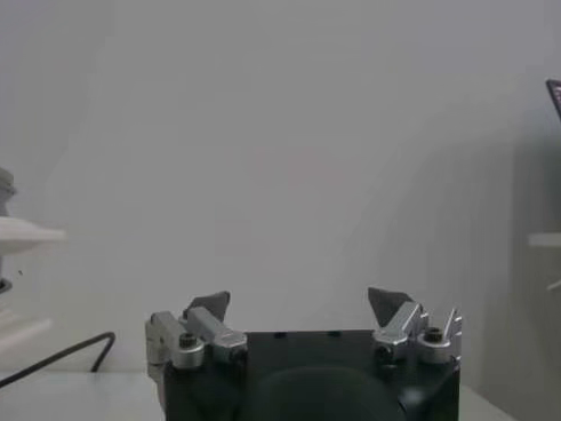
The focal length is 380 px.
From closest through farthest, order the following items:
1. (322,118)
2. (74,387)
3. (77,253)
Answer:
(74,387) → (77,253) → (322,118)

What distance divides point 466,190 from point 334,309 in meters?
0.29

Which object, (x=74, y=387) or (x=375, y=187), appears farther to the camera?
(x=375, y=187)

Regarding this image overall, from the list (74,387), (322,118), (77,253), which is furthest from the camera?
(322,118)

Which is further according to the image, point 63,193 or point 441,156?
point 441,156

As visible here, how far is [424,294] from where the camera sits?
0.58m

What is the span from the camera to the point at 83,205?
537mm

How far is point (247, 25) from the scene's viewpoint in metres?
0.58

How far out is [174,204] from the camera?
0.55 metres

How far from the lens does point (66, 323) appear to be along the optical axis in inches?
20.49

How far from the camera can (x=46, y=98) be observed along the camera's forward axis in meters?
0.54

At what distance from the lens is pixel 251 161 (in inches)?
22.30

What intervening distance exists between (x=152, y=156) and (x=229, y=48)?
19.9cm

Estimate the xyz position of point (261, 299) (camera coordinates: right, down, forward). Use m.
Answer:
(-0.028, 0.130, 0.551)

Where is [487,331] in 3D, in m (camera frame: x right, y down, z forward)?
(0.333, 0.194, 0.590)

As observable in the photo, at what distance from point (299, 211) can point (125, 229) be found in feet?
0.83

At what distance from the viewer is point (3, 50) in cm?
53.9

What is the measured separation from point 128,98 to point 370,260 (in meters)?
0.43

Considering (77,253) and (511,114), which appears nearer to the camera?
(77,253)

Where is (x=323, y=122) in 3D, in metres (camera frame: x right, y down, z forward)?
(0.068, -0.135, 0.584)

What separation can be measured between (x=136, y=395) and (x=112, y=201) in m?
0.26

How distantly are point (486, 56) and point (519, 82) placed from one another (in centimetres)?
7.5

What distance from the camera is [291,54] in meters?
0.58
